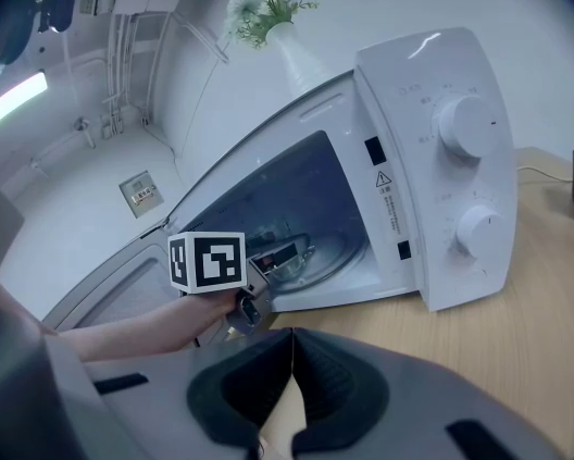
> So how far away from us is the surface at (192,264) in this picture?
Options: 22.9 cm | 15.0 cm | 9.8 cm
15.0 cm
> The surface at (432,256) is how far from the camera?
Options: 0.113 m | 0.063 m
0.113 m
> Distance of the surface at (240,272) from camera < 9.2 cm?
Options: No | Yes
No
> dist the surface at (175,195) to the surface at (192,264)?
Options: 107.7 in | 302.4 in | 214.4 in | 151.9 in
107.7 in
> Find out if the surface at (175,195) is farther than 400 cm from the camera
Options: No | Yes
No
